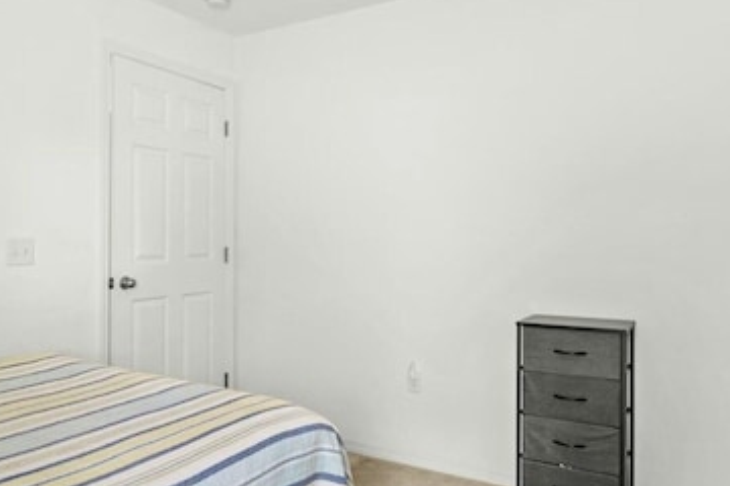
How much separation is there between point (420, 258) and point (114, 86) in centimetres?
175

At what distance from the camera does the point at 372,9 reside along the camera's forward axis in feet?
10.6

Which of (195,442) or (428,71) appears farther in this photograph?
(428,71)

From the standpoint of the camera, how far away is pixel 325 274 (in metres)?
3.36

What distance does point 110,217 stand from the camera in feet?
9.61

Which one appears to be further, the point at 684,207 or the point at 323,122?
the point at 323,122

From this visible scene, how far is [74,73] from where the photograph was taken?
9.14 feet

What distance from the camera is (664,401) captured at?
8.22 feet

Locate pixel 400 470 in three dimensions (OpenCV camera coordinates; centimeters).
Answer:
(17, 115, 299)

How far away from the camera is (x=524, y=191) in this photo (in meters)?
2.80

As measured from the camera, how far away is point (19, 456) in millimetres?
1334

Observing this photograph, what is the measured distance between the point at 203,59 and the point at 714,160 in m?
2.65

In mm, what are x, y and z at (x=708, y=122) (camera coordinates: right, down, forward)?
(1363, -477, 2443)

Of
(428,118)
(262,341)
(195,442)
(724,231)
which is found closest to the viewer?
(195,442)

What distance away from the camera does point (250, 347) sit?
11.9 ft

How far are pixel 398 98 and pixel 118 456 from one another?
230cm

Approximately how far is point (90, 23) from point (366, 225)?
1.67m

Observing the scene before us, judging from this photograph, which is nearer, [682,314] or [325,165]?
[682,314]

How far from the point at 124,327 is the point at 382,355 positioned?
4.39 ft

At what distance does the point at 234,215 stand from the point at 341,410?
1342mm

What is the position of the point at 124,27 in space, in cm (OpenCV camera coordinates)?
(-122, -109, 301)

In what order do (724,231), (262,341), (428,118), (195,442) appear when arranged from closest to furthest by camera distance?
(195,442) → (724,231) → (428,118) → (262,341)

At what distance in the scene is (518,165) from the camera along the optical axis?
282 cm
